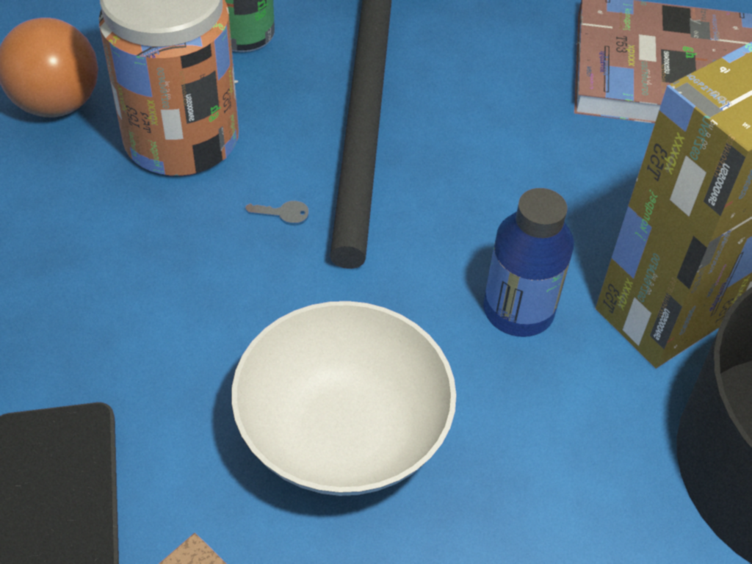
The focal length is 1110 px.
### What's the z-distance of the ball at <47, 67> from the camera (meters)? Answer in JSON.
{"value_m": 0.806}

### What's the camera depth reading for the bowl at <344, 397> (meters)? Answer in JSON.
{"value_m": 0.709}

### Please tell me the depth of the bottle at <529, 265> as seen from the camera. Use meters. Answer in JSON.
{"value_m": 0.690}

### What distance is the spot at <192, 40> from the camera at (meters)? Answer in JSON.
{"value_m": 0.736}

### Am I right that the key at <283, 212> is closer to the camera than the spot at <604, 10>, or not? Answer in JSON.
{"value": true}

### The spot at <70, 465> vs the spot at <509, 148>: is the first one farther from the camera? Answer in JSON.
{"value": false}

### Order the spot at <98, 79> and the spot at <143, 64> by distance to the camera: which is closest? Answer in JSON.
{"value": "spot at <143, 64>"}

